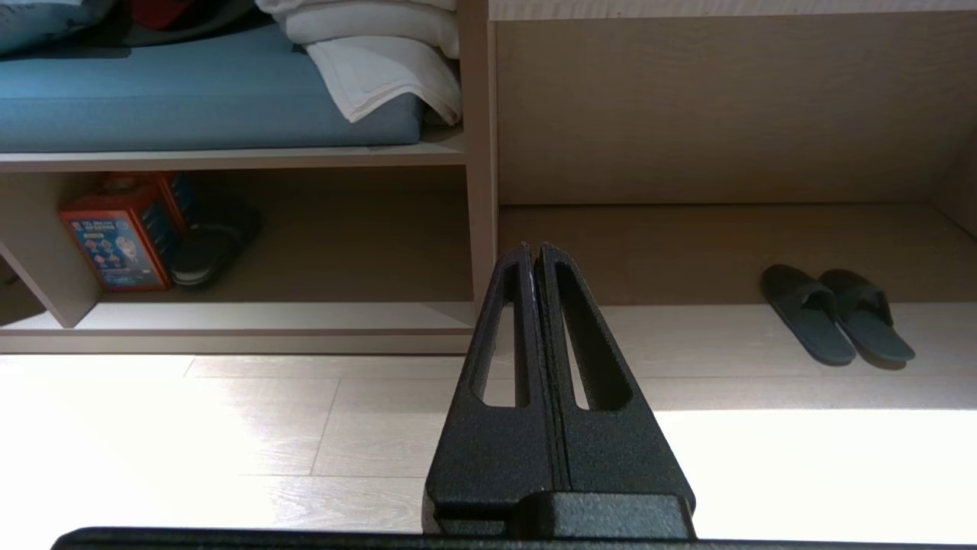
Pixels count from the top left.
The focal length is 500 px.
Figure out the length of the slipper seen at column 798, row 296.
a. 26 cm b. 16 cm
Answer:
a
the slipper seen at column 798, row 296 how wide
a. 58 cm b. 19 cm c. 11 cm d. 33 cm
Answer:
c
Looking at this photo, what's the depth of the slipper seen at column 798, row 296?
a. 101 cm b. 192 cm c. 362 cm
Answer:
a
